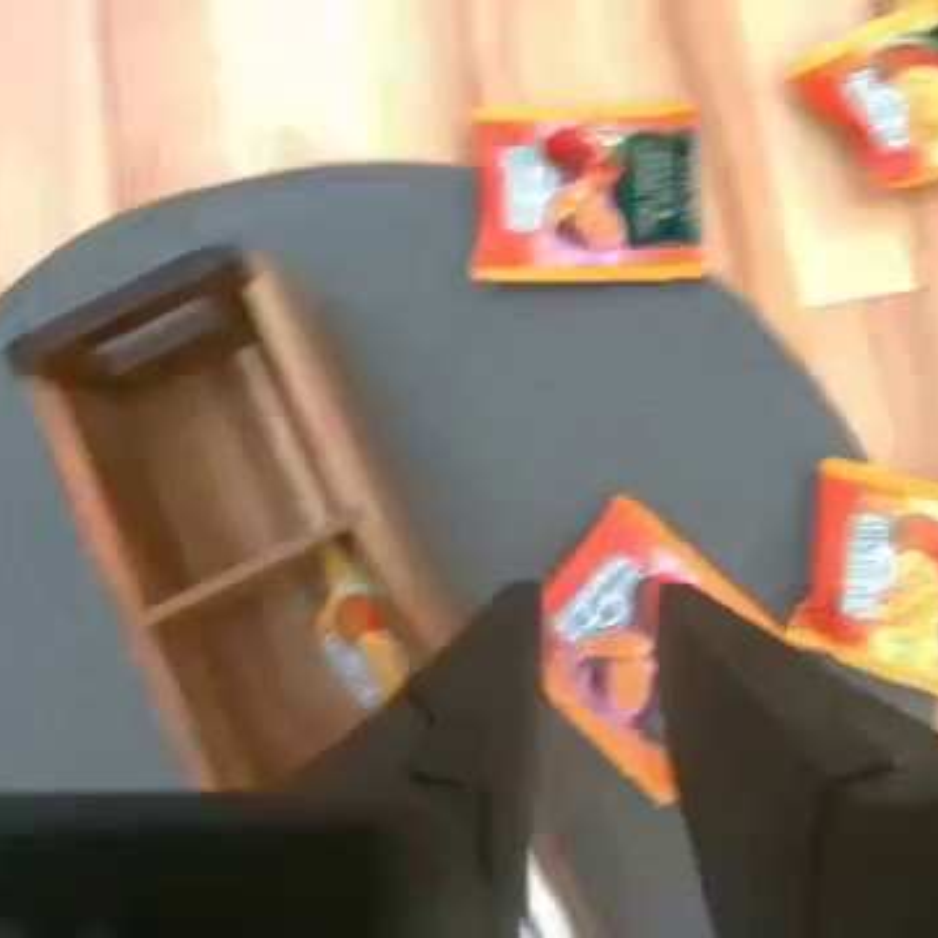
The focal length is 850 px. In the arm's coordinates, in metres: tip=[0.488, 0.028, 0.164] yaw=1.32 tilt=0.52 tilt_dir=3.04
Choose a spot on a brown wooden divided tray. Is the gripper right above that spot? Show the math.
Brown wooden divided tray: at (217, 470)
Spot straight below the gripper: (601, 609)
Gap right in the image ≈ -0.126 m
Gap up in the image ≈ 0.045 m
Image right, in the arm's axes = (cos(yaw), sin(yaw)) = (cos(1.32), sin(1.32)) = (0.248, 0.969)
Image up, in the arm's axes = (-sin(yaw), cos(yaw)) = (-0.969, 0.248)
Move = gap right × image right + gap up × image up = -0.126 × (0.248, 0.969) + 0.045 × (-0.969, 0.248) = (-0.075, -0.111) m
Target = tip + move = (0.488, 0.028) + (-0.075, -0.111) = (0.413, -0.083) m
Length of the move = √((-0.075)² + (-0.111)²) = 0.134 m
Lined up (within 0.02 m)? 0.134 ≥ 0.02, so no
